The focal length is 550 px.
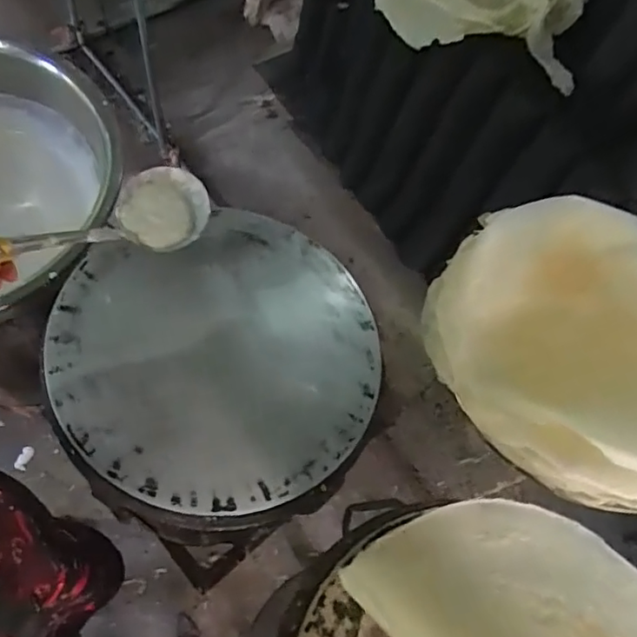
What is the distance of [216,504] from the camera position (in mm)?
570

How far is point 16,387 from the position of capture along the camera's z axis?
1.016m

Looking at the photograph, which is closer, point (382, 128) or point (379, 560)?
point (379, 560)

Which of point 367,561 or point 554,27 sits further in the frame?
point 554,27

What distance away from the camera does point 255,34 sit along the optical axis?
2160 millimetres

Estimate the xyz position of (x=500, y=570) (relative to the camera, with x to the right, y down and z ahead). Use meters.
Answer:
(0.170, 0.250, 0.574)

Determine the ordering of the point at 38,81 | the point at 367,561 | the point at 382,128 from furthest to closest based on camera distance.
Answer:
the point at 382,128 → the point at 38,81 → the point at 367,561

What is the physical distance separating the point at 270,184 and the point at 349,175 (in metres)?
0.314

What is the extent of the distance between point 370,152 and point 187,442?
1.148m

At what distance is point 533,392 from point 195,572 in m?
0.662

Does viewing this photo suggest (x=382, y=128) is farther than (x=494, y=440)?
Yes

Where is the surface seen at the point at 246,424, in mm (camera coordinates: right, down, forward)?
(-87, 122, 620)

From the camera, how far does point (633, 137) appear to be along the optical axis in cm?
109.5

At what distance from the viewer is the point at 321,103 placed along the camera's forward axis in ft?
5.727

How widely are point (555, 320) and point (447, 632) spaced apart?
1.230 feet

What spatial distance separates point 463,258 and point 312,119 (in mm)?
1164

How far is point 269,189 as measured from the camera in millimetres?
1842

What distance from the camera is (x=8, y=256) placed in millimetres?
403

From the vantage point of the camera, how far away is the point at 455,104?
4.262 ft

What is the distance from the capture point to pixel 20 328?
94.1cm

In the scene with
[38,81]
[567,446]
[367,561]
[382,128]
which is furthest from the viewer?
[382,128]

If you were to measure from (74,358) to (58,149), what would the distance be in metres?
0.555

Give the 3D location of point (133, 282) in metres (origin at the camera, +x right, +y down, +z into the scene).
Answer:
(-0.236, -0.045, 0.667)
